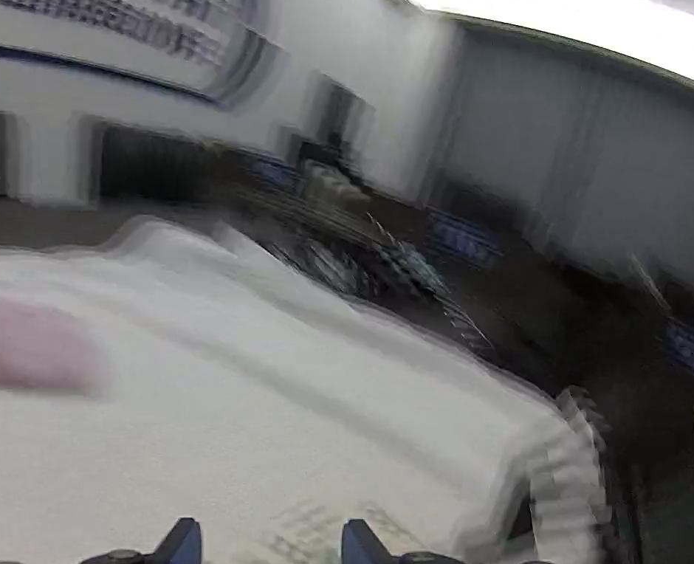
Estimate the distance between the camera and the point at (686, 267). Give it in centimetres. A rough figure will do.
In this image, the depth of the point at (686, 267) is roughly 371 cm.

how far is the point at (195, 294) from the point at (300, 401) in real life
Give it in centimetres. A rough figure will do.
A string stretched from the point at (300, 401) to the point at (195, 294) would measure 23 cm.

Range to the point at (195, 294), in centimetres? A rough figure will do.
The range from the camera to the point at (195, 294) is 60 cm.

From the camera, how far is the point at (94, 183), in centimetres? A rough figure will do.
The estimated depth of the point at (94, 183) from the camera is 160 cm.

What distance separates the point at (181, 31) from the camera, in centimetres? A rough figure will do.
The point at (181, 31) is at a depth of 298 cm.

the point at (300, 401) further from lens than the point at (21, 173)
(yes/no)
no

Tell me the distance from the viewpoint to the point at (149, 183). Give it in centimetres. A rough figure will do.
In this image, the depth of the point at (149, 183) is roughly 177 cm.

